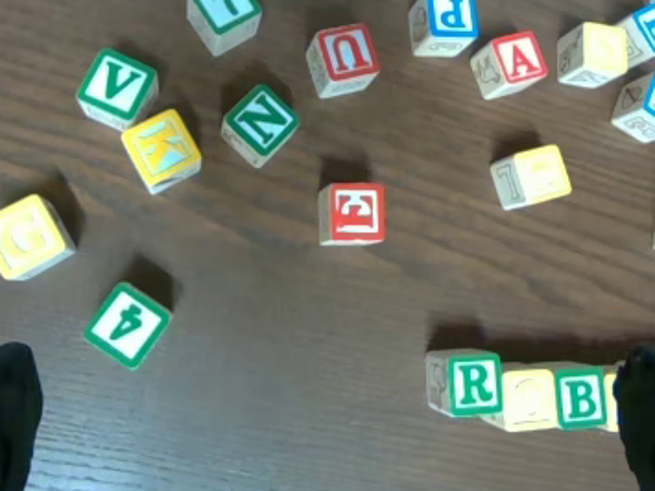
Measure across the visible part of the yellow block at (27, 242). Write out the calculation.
Actual span ≈ 3.3 cm
Opposite edges: (8, 207), (42, 270)
Span in pixels = √((42 - 8)² + (270 - 207)²) = 72 px
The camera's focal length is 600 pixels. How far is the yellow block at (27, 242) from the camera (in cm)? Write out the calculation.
Depth = focal length × actual span / span in pixels = 600 × 3.3 / 72 = 27.5 cm
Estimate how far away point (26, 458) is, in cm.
9.4
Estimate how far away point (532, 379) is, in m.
0.315
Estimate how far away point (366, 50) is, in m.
0.332
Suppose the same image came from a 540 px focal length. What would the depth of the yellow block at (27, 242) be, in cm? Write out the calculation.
Depth = focal length × actual span / span in pixels = 540 × 3.3 / 72 = 24.8 cm
